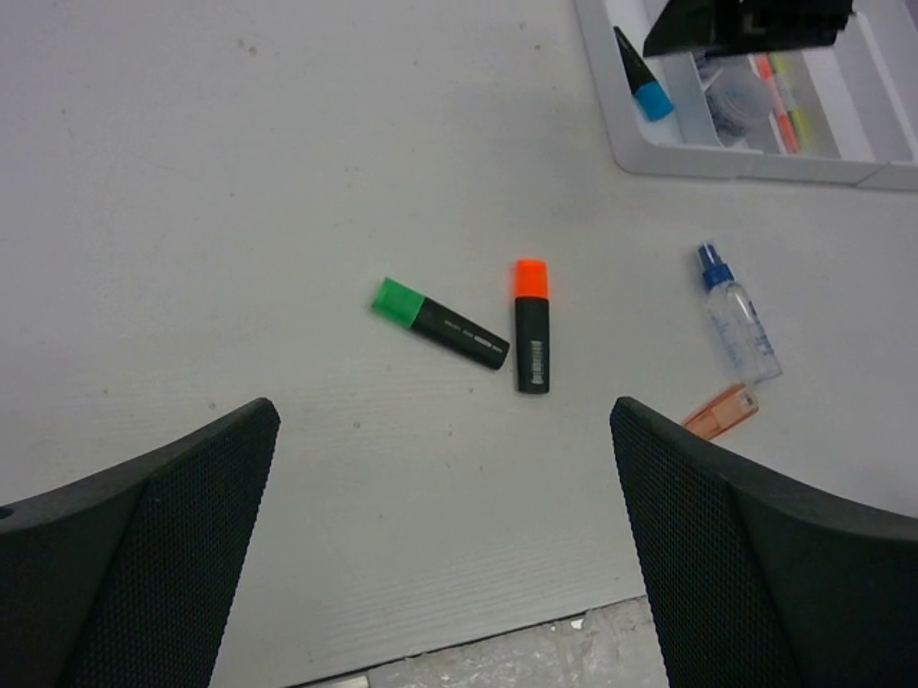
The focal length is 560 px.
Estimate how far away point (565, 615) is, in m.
0.38
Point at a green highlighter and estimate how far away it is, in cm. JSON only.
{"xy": [419, 314], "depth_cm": 39.6}
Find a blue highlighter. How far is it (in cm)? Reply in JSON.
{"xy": [646, 86], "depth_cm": 52.5}
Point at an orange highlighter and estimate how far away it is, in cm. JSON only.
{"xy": [789, 142], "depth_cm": 58.7}
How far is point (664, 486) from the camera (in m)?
0.12
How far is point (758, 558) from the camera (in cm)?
8.2
